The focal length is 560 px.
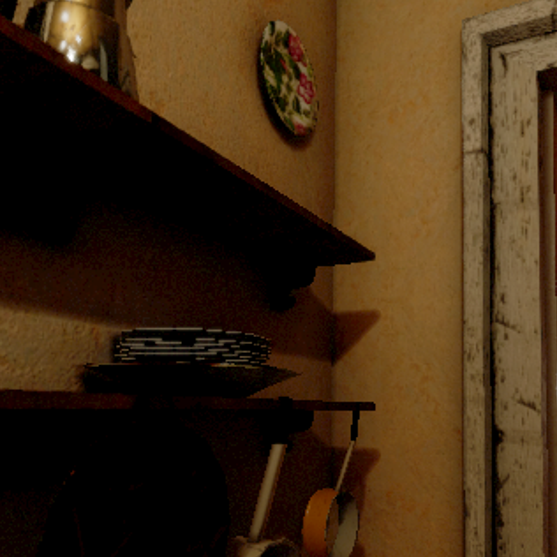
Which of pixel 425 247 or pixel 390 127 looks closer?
pixel 425 247

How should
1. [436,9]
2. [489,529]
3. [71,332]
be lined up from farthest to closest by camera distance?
[436,9], [489,529], [71,332]

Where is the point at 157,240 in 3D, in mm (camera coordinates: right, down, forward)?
(-238, -66, 1248)

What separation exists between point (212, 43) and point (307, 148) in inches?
17.8

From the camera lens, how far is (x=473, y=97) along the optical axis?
5.60 ft

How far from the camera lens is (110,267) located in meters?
1.14

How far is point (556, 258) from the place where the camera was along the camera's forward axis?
1628 millimetres

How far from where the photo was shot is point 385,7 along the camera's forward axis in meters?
2.00

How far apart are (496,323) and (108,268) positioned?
1.04m

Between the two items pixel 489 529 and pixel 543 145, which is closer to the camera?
pixel 489 529

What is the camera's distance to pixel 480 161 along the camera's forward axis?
165cm

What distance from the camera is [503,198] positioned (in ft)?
5.34

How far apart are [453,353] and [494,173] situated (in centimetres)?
55

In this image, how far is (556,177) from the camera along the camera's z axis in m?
1.72

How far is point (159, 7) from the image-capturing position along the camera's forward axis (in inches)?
53.0

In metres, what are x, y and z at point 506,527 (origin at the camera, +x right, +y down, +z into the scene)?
(0.63, 0.69, 1.41)

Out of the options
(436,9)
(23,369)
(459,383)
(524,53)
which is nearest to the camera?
(23,369)

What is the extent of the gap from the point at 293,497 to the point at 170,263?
29.9 inches

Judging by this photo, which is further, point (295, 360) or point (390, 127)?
point (390, 127)

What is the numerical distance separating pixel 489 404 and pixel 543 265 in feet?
1.50

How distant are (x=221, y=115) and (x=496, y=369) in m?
0.99

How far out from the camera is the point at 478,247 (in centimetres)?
160

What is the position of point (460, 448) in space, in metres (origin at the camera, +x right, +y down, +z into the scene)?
(0.53, 0.50, 1.53)
